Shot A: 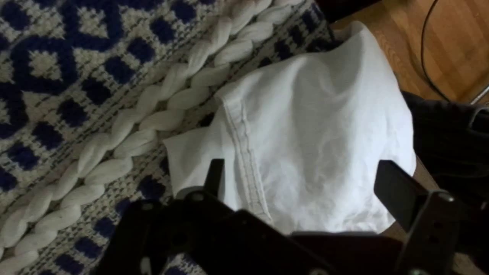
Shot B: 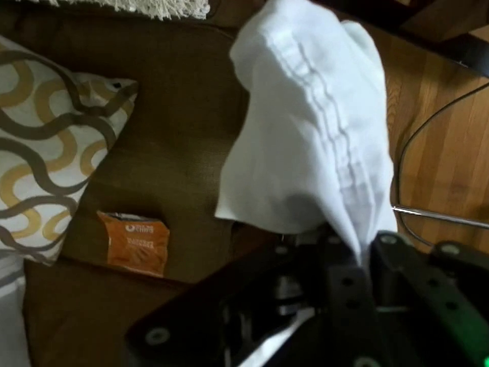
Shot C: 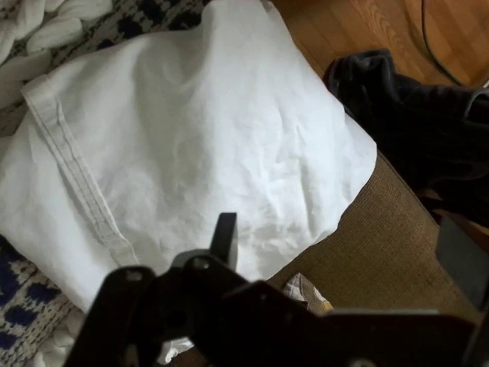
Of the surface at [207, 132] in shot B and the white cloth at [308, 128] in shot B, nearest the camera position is the white cloth at [308, 128] in shot B.
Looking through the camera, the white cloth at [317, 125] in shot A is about 20.7 cm away.
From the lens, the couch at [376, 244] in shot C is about 47.1 cm away.
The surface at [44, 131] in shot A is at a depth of 18.9 cm.
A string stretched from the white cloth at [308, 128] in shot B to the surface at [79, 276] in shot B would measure 90.6 cm.
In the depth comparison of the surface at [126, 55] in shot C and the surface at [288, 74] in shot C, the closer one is the surface at [126, 55] in shot C.
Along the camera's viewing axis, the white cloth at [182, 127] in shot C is 22.8 cm out.
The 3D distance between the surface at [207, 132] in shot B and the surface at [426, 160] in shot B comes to 72.3 cm.
